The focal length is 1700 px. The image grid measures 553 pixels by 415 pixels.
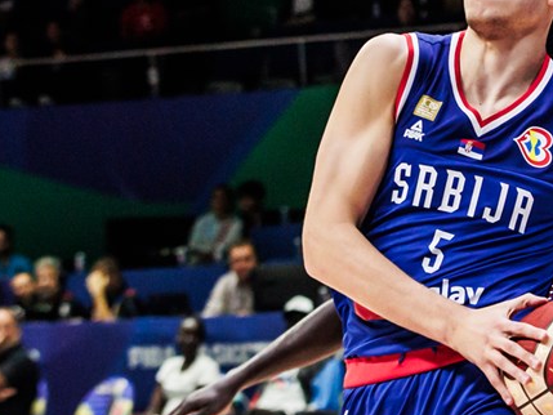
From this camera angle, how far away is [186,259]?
46.4 feet

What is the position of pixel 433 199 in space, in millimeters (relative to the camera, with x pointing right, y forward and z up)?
(319, 3434, 17)

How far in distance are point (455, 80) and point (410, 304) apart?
0.54 metres

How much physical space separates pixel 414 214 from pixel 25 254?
14.1 m

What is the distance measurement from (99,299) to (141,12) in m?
4.59

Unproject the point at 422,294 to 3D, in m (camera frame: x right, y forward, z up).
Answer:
(0.28, 3.24, -0.17)

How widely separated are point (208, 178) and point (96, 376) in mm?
4021

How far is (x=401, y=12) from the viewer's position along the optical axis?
15380 millimetres

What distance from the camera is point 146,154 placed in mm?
16674

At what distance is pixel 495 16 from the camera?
350 cm

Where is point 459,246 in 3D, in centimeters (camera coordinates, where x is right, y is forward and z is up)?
(37, 341, -8)

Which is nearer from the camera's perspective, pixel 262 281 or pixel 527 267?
pixel 527 267

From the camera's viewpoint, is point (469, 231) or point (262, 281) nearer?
point (469, 231)

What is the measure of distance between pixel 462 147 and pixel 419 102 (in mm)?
135

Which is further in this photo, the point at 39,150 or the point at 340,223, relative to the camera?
the point at 39,150

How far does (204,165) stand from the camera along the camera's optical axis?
16452 mm

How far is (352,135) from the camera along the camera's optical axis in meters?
3.48

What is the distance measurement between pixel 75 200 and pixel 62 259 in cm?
60

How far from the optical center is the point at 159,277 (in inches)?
543

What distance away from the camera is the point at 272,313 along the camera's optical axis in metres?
12.0

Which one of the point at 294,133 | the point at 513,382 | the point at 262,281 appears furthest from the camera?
the point at 294,133

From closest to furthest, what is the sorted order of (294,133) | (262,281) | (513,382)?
(513,382)
(262,281)
(294,133)

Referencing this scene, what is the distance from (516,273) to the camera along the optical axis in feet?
11.2
